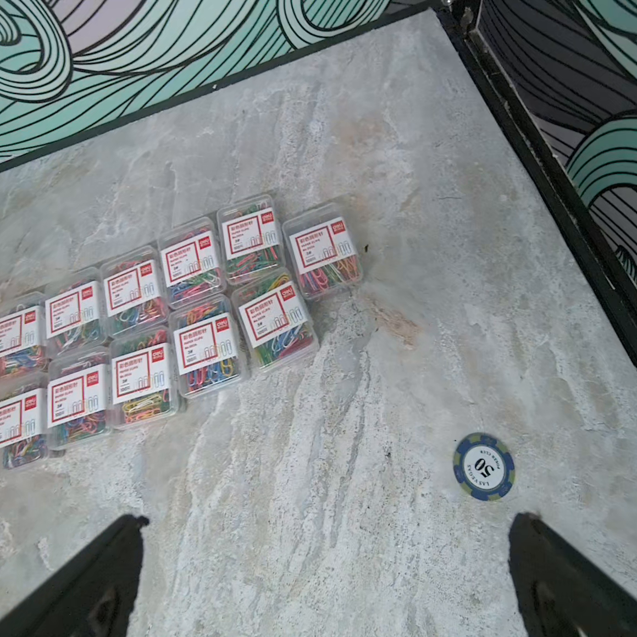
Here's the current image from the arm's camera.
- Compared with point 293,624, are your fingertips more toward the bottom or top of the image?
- top
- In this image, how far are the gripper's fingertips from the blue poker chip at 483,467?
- 0.203m
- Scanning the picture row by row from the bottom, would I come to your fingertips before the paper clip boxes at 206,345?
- yes
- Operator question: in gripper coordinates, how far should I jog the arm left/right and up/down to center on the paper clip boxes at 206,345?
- left by 0.089m / down by 0.055m
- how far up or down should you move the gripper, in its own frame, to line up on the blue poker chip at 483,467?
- down by 0.110m
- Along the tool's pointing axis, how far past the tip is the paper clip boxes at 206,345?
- 0.190m
